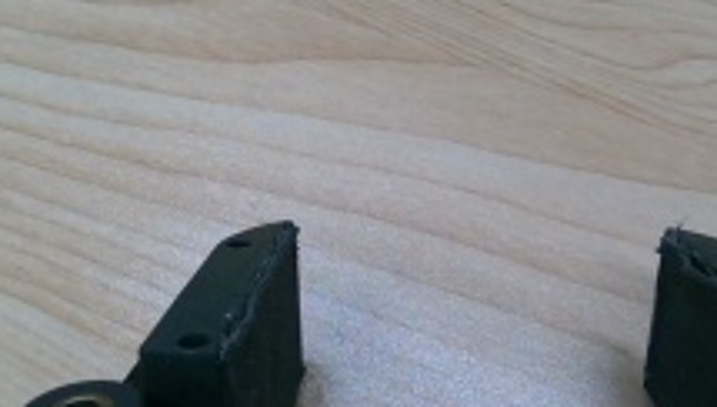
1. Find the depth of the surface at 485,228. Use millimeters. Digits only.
123
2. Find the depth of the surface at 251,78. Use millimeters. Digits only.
150
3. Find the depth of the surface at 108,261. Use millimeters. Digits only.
122
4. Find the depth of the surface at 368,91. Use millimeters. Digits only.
146
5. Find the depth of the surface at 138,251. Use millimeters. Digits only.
123
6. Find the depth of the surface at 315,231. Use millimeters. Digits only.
124
